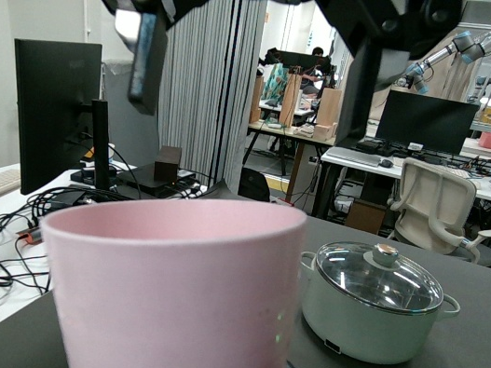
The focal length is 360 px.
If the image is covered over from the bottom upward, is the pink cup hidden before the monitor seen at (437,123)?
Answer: yes
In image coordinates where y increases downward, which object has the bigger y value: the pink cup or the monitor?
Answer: the pink cup
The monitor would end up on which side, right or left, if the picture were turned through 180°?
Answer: left
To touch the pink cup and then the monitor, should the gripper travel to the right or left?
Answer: right
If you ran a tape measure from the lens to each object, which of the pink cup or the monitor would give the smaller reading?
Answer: the pink cup
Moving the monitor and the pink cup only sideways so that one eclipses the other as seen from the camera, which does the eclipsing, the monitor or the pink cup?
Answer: the pink cup
